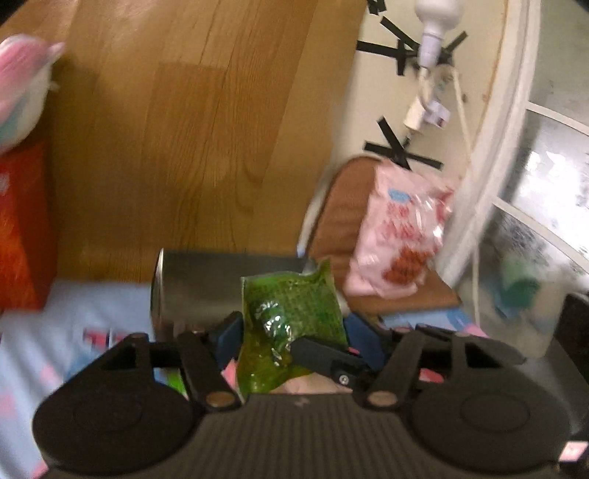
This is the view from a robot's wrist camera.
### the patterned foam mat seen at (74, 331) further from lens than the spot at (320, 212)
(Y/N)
N

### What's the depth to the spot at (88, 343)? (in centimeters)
22.9

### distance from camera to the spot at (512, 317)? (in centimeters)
52.1

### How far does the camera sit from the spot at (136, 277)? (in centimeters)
35.6

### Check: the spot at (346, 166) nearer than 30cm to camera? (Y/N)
N

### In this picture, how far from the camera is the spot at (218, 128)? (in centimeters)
32.0

